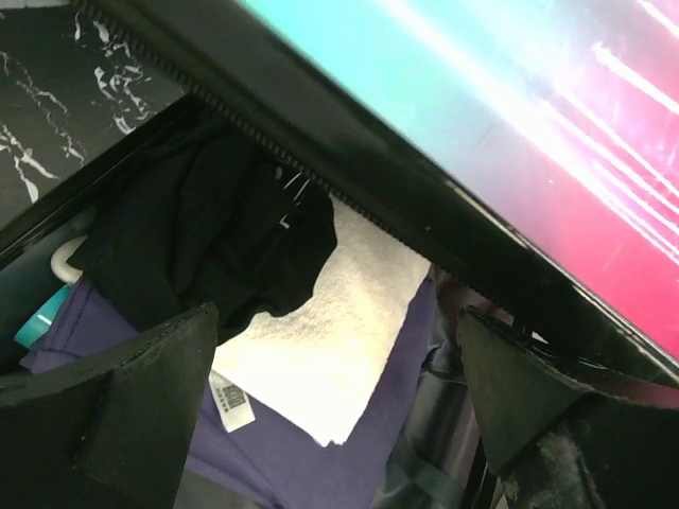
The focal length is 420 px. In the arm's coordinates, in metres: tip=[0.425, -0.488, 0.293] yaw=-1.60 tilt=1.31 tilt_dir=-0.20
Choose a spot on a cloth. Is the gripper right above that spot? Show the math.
Cloth: at (270, 461)
Going straight down, the gripper lands at: (222, 357)
Offset right in the picture ≈ 0.061 m
Offset up in the picture ≈ -0.061 m
Picture right, in the arm's axes = (cos(yaw), sin(yaw)) = (cos(-1.60), sin(-1.60)) = (-0.029, -1.000)
Picture up, in the arm's axes = (-sin(yaw), cos(yaw)) = (1.000, -0.029)
Move = offset right × picture right + offset up × picture up = 0.061 × (-0.029, -1.000) + (-0.061) × (1.000, -0.029) = (-0.063, -0.059) m
Goal = tip + move = (0.425, -0.488) + (-0.063, -0.059) = (0.362, -0.547) m
Length of the move = √((-0.063)² + (-0.059)²) = 0.086 m
Lined up (within 0.02 m)? 0.086 ≥ 0.02, so no
